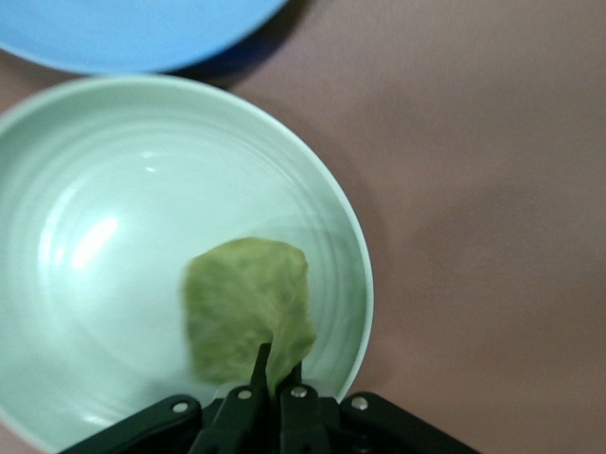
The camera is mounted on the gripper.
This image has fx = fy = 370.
Q1. Find the distance between the surface at <195, 241> and the green ruffled lettuce leaf at <248, 306>. Answer in a sentence.
A1. It comes to 4.6 cm.

Q2. What's the camera's distance to the surface at <8, 245>? Answer in a sentence.
A2. It's roughly 17.2 cm from the lens.

Q3. what is distance of the surface at <101, 300> to the camera
Answer in a sentence.
A3. The depth is 18.7 cm.

